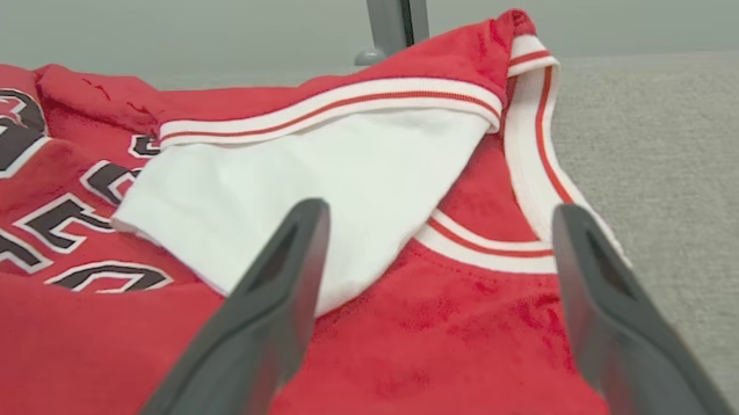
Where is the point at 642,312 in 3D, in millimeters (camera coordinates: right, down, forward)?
(39, 15, 76)

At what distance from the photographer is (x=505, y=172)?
0.22 meters

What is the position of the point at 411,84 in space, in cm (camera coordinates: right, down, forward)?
(1.8, -5.3, 24.1)

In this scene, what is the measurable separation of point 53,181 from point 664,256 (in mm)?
224

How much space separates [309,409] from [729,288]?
5.29 inches

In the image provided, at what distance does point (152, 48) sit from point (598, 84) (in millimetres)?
567

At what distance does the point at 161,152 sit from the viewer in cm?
25.2

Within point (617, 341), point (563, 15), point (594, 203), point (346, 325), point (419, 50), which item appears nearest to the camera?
point (617, 341)

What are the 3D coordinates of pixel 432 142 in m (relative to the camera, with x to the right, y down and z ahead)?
(0.025, -0.026, 0.223)

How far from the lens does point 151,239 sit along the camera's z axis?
0.21m

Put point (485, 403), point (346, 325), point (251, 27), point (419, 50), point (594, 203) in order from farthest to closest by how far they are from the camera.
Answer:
point (251, 27), point (419, 50), point (594, 203), point (346, 325), point (485, 403)

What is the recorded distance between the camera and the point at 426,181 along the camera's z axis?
211mm

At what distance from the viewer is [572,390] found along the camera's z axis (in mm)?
143

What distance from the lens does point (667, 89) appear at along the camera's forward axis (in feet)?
0.90

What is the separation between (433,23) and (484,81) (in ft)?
1.32

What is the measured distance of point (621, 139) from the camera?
0.24 m

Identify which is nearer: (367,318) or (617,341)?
(617,341)

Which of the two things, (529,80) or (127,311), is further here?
(529,80)

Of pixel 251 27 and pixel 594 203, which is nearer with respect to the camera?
pixel 594 203

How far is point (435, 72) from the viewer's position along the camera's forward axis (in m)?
0.24

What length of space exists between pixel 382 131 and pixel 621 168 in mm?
101

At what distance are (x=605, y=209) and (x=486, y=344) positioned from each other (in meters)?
0.08

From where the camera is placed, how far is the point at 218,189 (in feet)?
0.74
